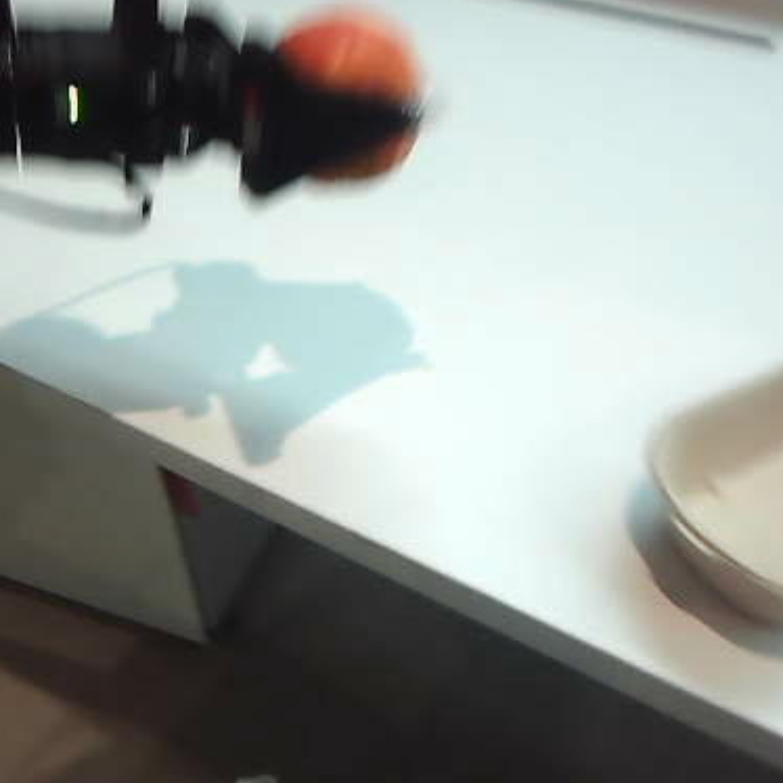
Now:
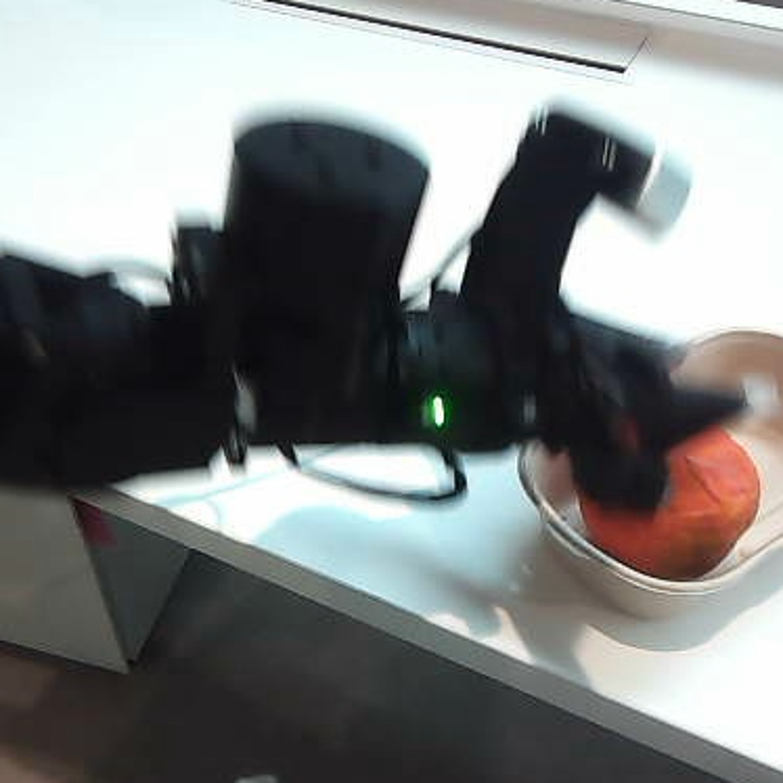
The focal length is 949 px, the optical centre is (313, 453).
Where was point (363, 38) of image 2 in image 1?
[486, 4]
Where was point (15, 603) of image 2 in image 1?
[100, 568]
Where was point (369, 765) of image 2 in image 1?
[444, 757]
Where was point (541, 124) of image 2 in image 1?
moved
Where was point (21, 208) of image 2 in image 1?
hidden
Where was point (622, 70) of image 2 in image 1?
[765, 42]
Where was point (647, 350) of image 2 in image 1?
moved
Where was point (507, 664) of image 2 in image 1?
[617, 665]
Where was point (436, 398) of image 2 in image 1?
moved
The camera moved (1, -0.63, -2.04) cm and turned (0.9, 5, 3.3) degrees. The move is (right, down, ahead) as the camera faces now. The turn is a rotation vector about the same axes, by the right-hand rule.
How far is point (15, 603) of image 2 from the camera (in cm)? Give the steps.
In image 1: (100, 568)
Lens distortion: small
Corrected for the turn = (100, 568) rotated by (-0.9, -5, -3.3) degrees = (18, 601)
Disparity in x = 18 - 15 = 3 px, too small to triangulate
Estimated depth ≈ 112.5 cm
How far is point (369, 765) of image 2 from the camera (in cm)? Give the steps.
In image 1: (444, 757)
Lens distortion: small
Corrected for the turn = (444, 757) rotated by (-0.9, -5, -3.3) degrees = (378, 765)
Disparity in x = 378 - 369 = 9 px, too small to triangulate
Estimated depth ≈ 114.2 cm
